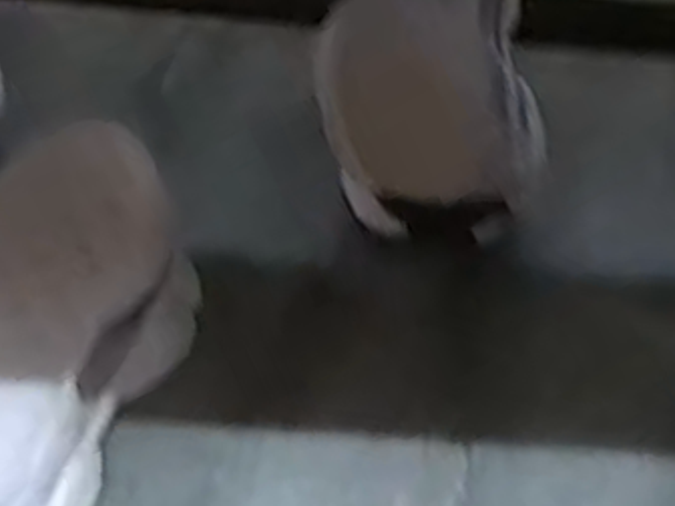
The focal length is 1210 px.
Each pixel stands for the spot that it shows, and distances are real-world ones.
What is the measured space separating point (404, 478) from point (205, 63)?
16.53 inches

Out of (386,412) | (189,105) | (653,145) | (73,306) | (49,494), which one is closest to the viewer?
(49,494)

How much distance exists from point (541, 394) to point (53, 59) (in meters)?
0.49

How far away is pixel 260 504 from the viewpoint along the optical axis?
0.61 metres

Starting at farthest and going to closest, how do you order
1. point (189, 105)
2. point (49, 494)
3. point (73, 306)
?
point (189, 105) > point (73, 306) > point (49, 494)

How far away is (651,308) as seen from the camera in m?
0.72

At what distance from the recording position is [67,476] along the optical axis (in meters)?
0.58

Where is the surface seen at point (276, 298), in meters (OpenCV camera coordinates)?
(-0.037, 0.027, 0.737)

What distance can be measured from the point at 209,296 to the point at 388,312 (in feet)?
0.36

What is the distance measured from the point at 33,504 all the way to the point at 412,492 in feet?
0.62

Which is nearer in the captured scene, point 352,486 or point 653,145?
point 352,486

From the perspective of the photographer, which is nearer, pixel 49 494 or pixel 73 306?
pixel 49 494

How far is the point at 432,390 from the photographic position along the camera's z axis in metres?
0.72

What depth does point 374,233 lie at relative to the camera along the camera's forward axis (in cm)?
77.0

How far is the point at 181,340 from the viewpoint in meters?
0.67

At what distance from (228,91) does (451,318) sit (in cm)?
25.1

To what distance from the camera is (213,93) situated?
87.4cm

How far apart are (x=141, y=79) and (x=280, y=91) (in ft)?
0.35

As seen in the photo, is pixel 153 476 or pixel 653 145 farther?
pixel 653 145

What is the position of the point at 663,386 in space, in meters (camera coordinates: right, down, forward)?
(0.195, 0.080, 0.715)

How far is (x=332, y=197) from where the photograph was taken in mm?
789

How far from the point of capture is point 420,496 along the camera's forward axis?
2.031 ft

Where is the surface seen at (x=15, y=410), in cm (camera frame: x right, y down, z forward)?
(-15.4, 7.5, 58.4)
